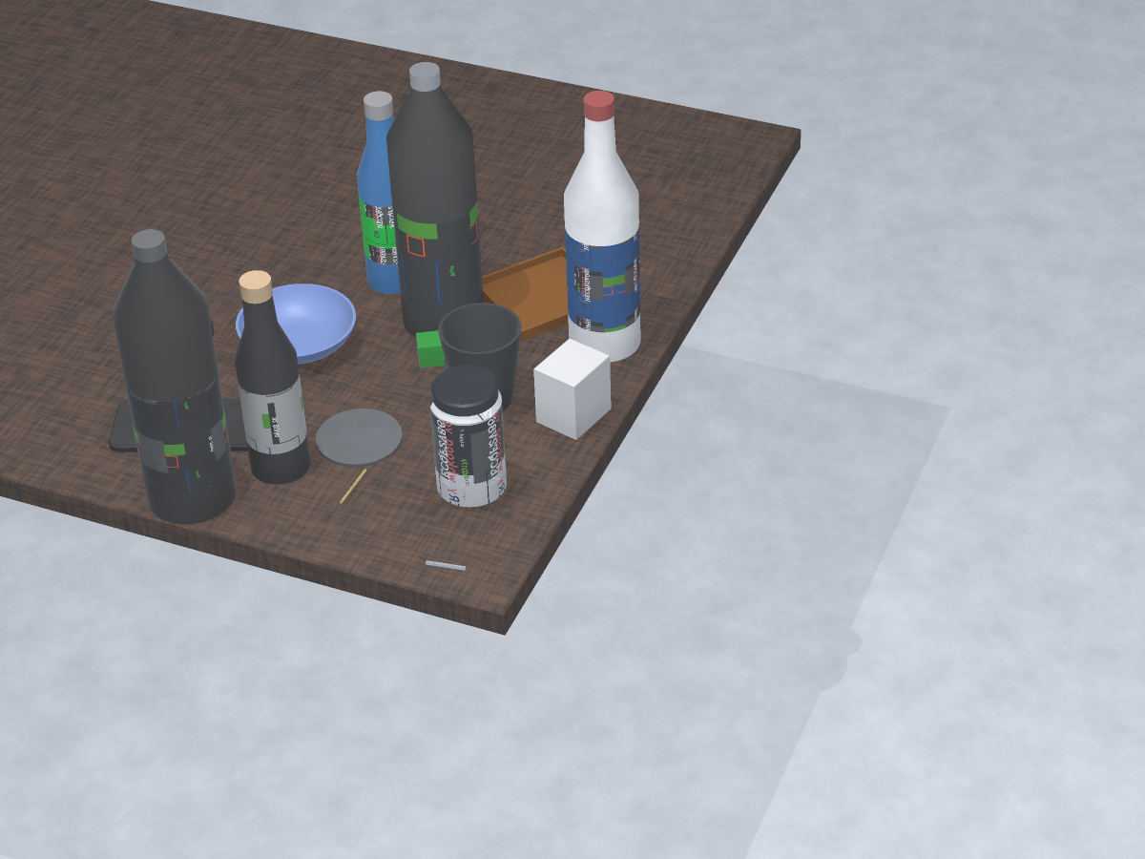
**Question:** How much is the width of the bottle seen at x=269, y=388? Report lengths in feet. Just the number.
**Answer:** 0.2

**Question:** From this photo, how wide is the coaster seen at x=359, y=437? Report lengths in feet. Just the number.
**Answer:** 0.3

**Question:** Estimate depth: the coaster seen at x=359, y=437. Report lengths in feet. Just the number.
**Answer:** 8.1

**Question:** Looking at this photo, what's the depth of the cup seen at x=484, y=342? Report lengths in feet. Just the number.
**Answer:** 8.3

